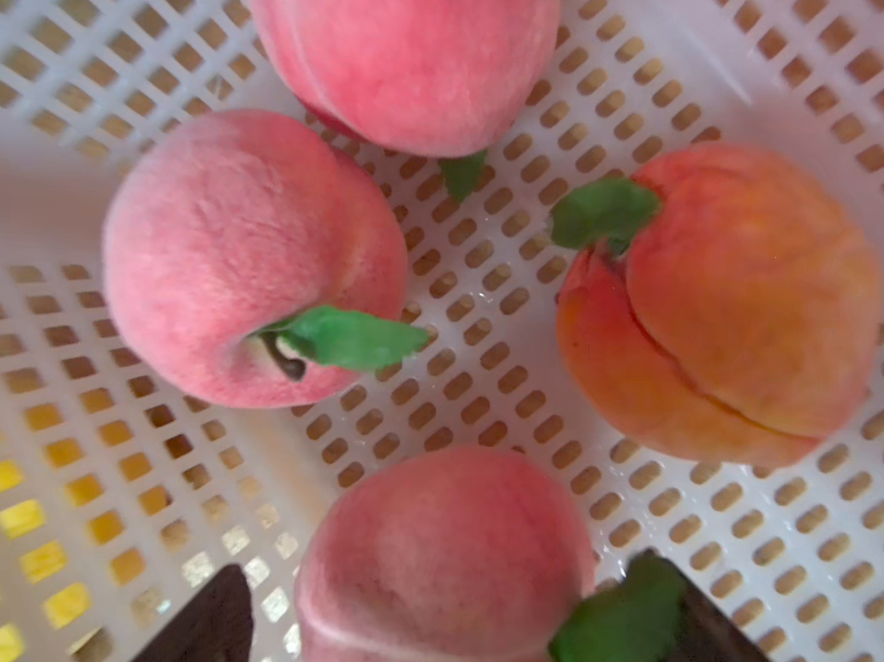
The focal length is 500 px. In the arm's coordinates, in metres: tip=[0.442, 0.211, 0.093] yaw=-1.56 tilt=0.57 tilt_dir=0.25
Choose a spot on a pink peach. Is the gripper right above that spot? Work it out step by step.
Pink peach: at (425, 525)
Spot straight below the gripper: (448, 590)
Offset right in the picture ≈ -0.005 m
Offset up in the picture ≈ 0.011 m
Picture right, in the arm's axes = (cos(yaw), sin(yaw)) = (cos(-1.56), sin(-1.56)) = (0.011, -1.000)
Picture up, in the arm's axes = (-sin(yaw), cos(yaw)) = (1.000, 0.011)
Move = offset right × picture right + offset up × picture up = -0.005 × (0.011, -1.000) + 0.011 × (1.000, 0.011) = (0.011, 0.005) m
Target = tip + move = (0.442, 0.211) + (0.011, 0.005) = (0.453, 0.216) m
Length of the move = √(0.011² + 0.005²) = 0.012 m
Lined up (within 0.02 m)? 0.012 < 0.02, so yes
